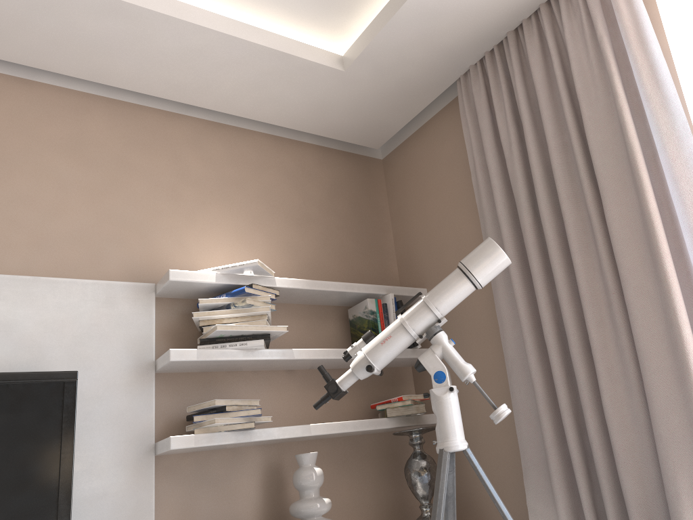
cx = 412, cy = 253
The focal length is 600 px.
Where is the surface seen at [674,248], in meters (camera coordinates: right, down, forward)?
(0.89, -0.02, 2.01)

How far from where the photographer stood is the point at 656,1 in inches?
88.5

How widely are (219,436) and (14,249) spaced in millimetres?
1076

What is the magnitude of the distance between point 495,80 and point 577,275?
1088mm

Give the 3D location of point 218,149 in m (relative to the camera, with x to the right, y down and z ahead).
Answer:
(-0.98, -0.53, 3.01)

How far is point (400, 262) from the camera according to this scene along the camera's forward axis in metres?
3.41

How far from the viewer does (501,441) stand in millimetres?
2671

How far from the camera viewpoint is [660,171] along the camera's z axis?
2106 millimetres

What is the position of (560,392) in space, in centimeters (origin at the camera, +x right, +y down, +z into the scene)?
(55, 51, 221)

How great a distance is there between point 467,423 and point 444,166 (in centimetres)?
132

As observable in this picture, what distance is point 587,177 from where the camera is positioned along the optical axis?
225 centimetres

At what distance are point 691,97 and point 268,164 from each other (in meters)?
2.05

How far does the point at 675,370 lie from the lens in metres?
1.84

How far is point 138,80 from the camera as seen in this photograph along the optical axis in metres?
2.68

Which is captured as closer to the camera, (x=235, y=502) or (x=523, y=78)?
(x=235, y=502)

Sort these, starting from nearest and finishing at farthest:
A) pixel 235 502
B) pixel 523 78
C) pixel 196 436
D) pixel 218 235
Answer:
pixel 196 436, pixel 235 502, pixel 523 78, pixel 218 235

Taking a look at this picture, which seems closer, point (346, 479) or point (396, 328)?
point (396, 328)

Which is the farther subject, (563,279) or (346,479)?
(346,479)

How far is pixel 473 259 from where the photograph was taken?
198 cm

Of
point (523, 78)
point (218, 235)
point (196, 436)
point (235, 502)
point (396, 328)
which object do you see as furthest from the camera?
point (218, 235)

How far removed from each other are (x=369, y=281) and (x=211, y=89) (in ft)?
4.13

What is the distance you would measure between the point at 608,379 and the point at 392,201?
1.85m

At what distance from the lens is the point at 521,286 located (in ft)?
8.08
